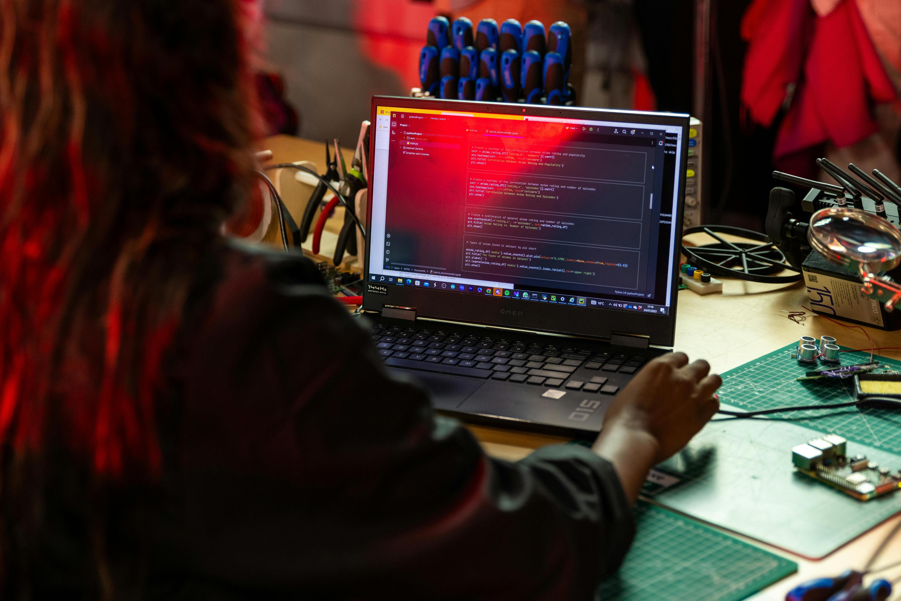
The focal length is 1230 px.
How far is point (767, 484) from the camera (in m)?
1.128
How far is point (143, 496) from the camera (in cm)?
88.6
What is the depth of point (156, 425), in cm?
87.8
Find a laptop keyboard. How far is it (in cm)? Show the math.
Location: (505, 358)
Edges: (372, 339), (634, 371)
Span in pixels = √((634 − 372)² + (371 − 339)²) = 264 px
Real span ≈ 28.3 cm
Distance = focal length × real span / span in pixels = 1230 × 28.3 / 264 = 131.9 cm
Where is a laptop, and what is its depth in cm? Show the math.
Location: (522, 253)
Edges: (495, 105), (554, 432)
Span in pixels = √((554 − 495)² + (432 − 105)²) = 332 px
Real span ≈ 36.3 cm
Distance = focal length × real span / span in pixels = 1230 × 36.3 / 332 = 134.5 cm
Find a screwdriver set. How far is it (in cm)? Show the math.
Location: (497, 61)
Edges: (420, 59), (571, 65)
Span in pixels = √((571 − 420)² + (65 − 59)²) = 151 px
Real span ≈ 21.3 cm
Distance = focal length × real span / span in pixels = 1230 × 21.3 / 151 = 173.5 cm
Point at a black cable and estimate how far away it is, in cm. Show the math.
Location: (792, 408)
Edges: (716, 412), (860, 401)
Span in pixels = √((860 − 716)² + (412 − 401)²) = 144 px
Real span ≈ 14.5 cm
Distance = focal length × real span / span in pixels = 1230 × 14.5 / 144 = 123.9 cm
